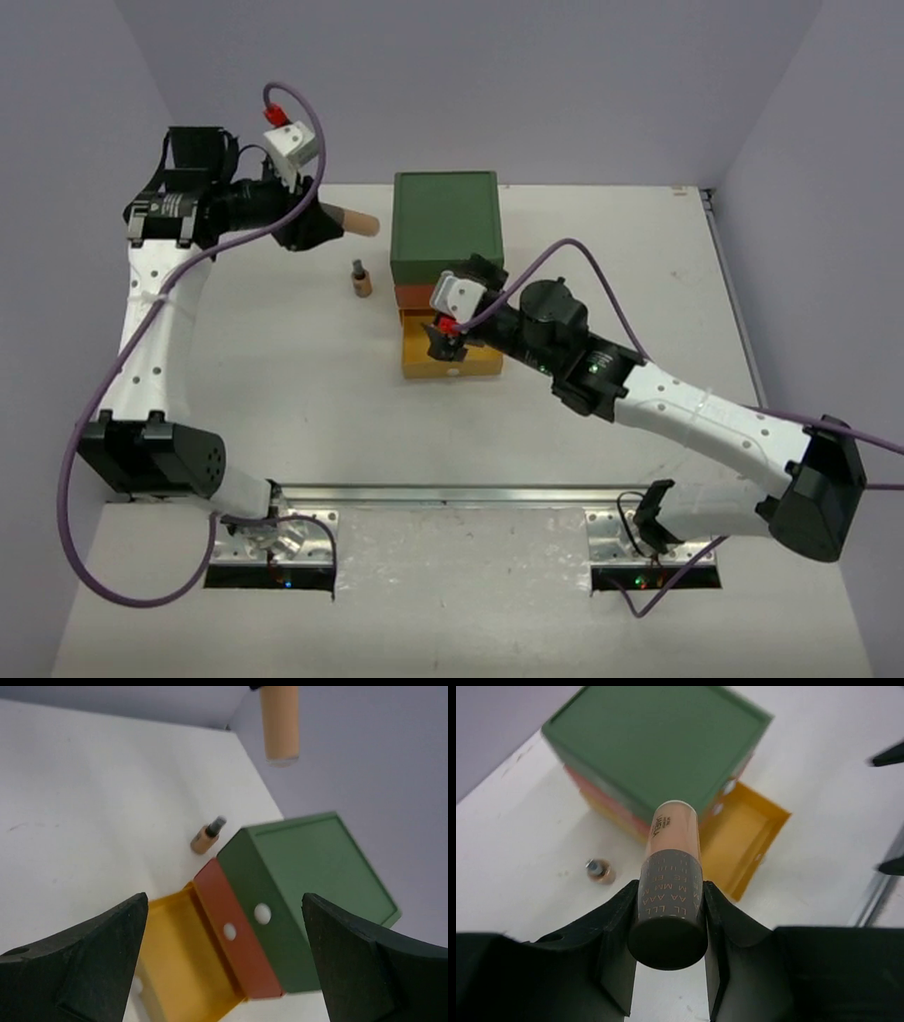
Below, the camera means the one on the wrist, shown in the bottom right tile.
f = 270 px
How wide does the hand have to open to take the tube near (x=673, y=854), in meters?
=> 0.028
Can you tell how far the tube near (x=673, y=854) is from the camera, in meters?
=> 0.127
